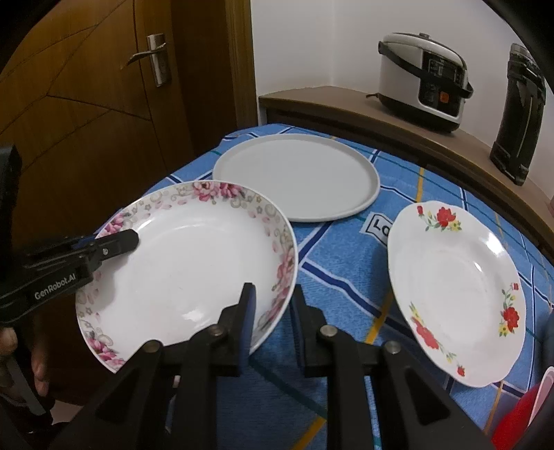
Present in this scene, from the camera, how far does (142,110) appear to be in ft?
1.250

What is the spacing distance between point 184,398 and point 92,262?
0.390 ft

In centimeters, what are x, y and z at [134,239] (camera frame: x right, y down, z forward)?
(-12.0, 0.2, 16.0)

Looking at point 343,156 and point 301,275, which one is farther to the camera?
point 343,156

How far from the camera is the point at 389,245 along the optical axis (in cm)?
13.0

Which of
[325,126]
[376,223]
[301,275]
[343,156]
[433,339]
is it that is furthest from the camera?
[325,126]

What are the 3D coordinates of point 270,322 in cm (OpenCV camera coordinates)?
(0.0, 4.4, 10.4)

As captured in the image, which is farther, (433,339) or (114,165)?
(114,165)

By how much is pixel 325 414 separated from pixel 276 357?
4.7 cm

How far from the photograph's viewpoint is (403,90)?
272 millimetres

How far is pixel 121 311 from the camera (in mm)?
125

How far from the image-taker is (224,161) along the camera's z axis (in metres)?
0.260

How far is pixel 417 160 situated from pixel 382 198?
0.606 feet

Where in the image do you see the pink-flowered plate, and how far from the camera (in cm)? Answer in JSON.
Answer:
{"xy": [184, 270], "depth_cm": 15.4}

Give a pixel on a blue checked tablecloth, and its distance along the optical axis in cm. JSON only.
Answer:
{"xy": [346, 263], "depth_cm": 15.5}

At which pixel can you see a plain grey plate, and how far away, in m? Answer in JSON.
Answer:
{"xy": [298, 180], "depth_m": 0.233}

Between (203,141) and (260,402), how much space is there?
575 mm

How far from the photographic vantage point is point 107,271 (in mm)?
141

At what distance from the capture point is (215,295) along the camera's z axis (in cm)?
13.9

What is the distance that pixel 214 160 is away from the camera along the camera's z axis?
0.276 meters
